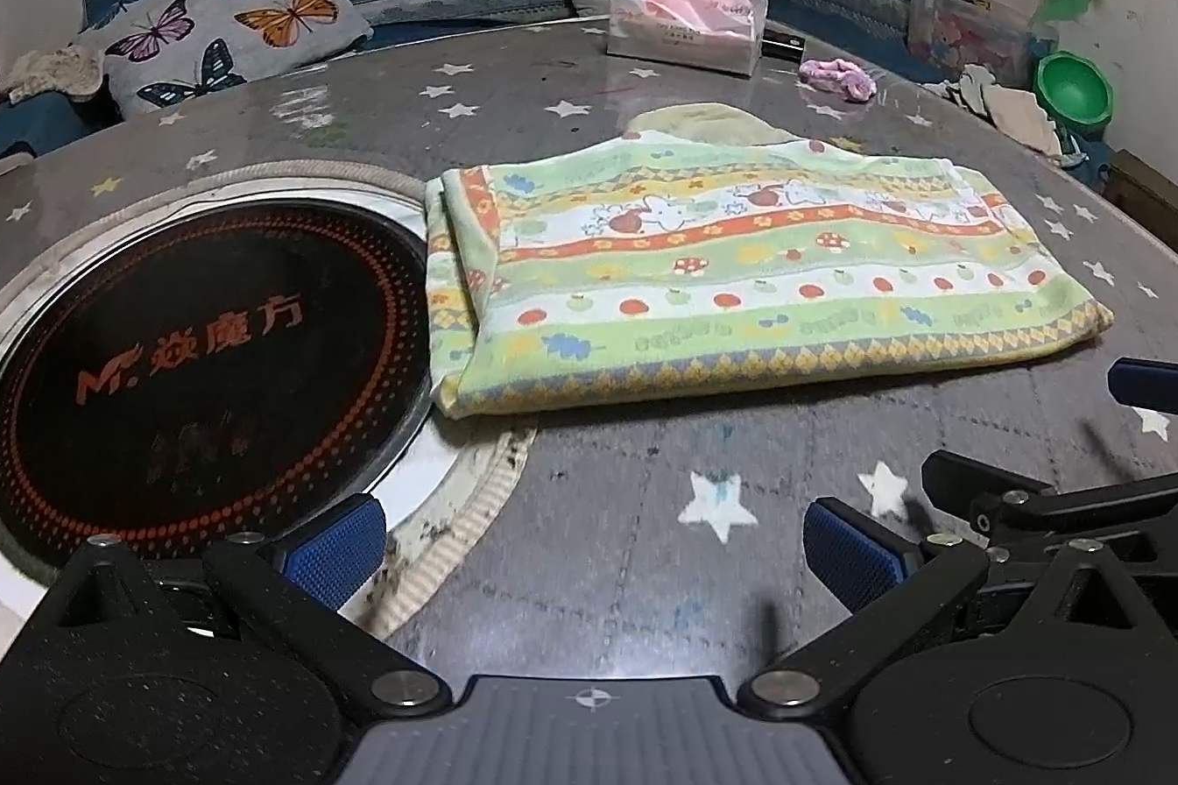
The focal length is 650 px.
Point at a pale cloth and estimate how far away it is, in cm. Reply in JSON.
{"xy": [708, 123], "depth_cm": 36.9}
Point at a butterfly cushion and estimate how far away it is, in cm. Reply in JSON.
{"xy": [241, 10], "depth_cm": 118.3}
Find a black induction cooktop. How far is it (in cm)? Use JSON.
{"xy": [198, 357], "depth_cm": 23.6}
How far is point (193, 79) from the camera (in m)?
1.125
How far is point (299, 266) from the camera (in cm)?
28.4
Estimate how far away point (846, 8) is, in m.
1.915
